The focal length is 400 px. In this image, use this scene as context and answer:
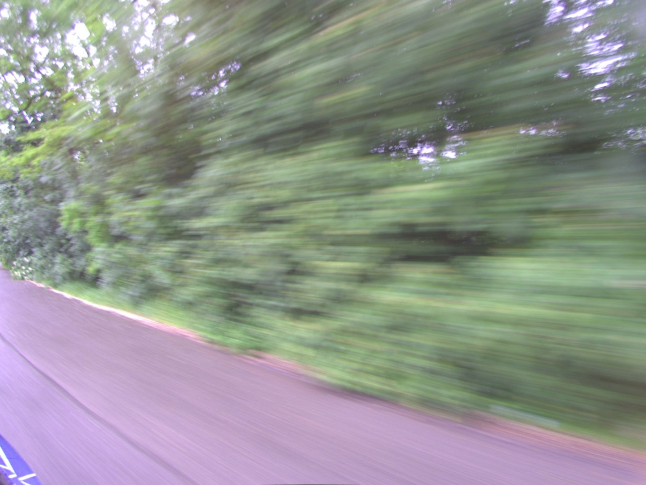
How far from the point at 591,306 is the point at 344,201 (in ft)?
6.86

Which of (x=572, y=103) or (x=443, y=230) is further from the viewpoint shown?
(x=443, y=230)

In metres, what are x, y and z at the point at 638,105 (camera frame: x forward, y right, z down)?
(3.10, 2.39, -1.00)

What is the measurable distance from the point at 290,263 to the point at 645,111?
134 inches

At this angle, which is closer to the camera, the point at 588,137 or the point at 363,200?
the point at 363,200

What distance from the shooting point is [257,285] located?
5256mm

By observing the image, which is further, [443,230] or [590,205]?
[443,230]

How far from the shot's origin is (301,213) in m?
4.48

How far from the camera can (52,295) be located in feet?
43.8

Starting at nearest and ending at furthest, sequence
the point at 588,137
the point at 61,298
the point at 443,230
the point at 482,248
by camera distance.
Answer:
the point at 443,230, the point at 482,248, the point at 588,137, the point at 61,298

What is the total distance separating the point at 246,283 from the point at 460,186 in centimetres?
364

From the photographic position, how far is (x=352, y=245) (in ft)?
12.8

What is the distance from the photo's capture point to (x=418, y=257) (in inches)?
160

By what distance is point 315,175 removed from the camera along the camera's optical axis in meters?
4.31

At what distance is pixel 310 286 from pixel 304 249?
0.44 m

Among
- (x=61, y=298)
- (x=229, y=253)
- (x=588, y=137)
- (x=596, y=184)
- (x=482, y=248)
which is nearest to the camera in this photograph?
(x=596, y=184)

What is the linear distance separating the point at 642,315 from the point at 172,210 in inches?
220

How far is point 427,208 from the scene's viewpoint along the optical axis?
3.32 meters

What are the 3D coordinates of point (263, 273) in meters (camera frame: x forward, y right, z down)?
(4.79, -0.72, 0.35)

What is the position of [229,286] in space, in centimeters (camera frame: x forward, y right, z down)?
(565, -131, 60)

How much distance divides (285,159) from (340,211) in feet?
4.20

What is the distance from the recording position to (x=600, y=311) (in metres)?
2.48

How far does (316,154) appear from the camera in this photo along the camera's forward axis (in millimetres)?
4823
